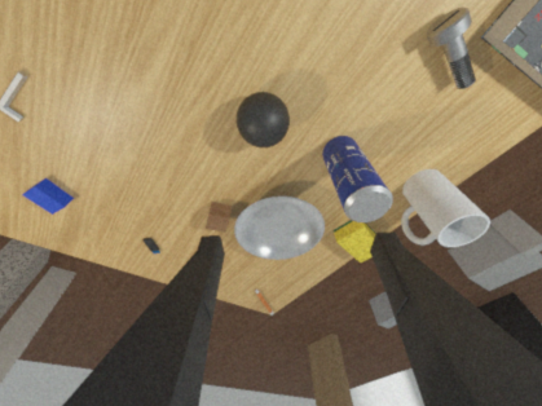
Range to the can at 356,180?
Around 10.3 in

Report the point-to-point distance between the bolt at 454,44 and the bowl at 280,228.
Around 13.9 in

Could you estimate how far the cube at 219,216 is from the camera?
Around 15.6 in

